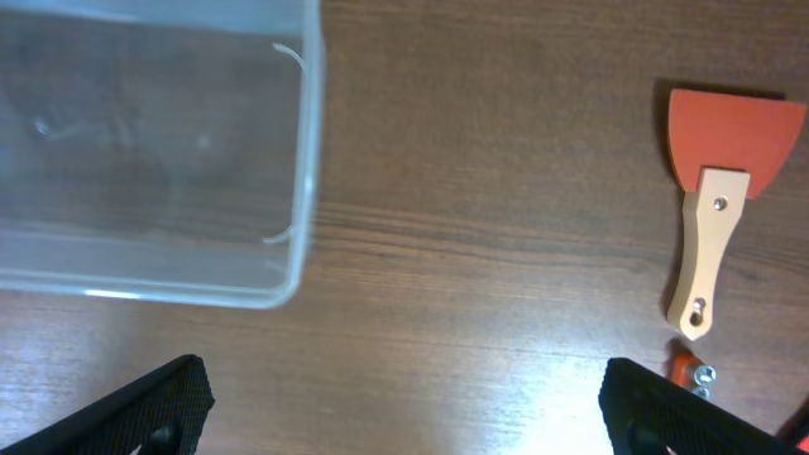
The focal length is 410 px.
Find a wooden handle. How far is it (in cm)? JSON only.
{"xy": [714, 204], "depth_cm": 30.1}
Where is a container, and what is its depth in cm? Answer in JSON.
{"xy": [161, 90], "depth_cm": 30.6}
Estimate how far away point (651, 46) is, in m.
0.302
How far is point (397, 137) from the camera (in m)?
0.309
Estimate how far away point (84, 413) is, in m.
0.066
